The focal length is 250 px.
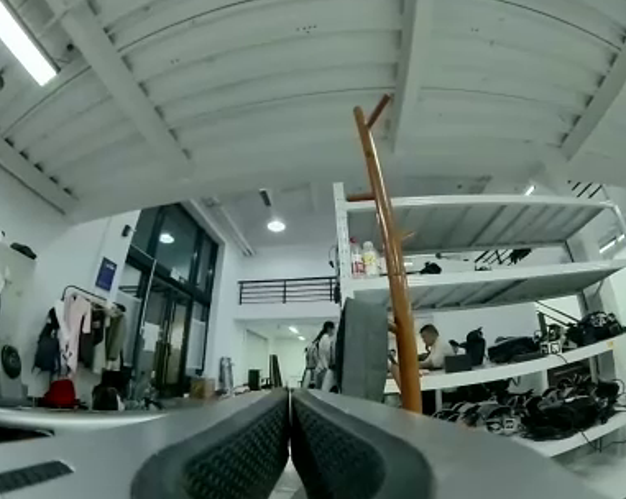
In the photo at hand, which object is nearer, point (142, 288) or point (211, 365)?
point (142, 288)

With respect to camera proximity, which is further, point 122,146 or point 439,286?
point 122,146

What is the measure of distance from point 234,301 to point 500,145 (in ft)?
16.430

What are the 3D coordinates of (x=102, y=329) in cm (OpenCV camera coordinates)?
(-263.7, 99.2, 239.9)

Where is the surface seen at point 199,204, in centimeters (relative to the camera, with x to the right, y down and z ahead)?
(-205.7, -84.7, 422.2)

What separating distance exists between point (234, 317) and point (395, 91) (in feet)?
15.308

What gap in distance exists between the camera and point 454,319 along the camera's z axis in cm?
340.2

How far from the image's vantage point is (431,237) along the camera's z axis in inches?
60.24

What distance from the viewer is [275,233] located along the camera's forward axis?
17.106ft

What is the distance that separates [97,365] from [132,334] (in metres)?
0.938

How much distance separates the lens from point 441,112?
1892mm

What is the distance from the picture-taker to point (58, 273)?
211.4 centimetres

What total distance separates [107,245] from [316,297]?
3896 millimetres

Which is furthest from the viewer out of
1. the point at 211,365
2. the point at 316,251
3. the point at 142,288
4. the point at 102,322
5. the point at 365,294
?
the point at 316,251

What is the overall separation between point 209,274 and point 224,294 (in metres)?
0.578

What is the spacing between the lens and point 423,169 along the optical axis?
233.7 centimetres

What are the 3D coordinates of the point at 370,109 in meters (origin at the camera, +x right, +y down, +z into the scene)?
(0.488, -1.158, 1.905)

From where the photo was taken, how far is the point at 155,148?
1877 mm

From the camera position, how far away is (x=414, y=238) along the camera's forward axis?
5.081 ft

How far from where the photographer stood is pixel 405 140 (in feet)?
6.449

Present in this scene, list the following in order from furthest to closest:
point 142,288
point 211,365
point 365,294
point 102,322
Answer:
point 211,365
point 142,288
point 102,322
point 365,294

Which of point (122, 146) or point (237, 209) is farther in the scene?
point (237, 209)

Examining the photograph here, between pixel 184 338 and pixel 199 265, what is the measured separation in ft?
4.928
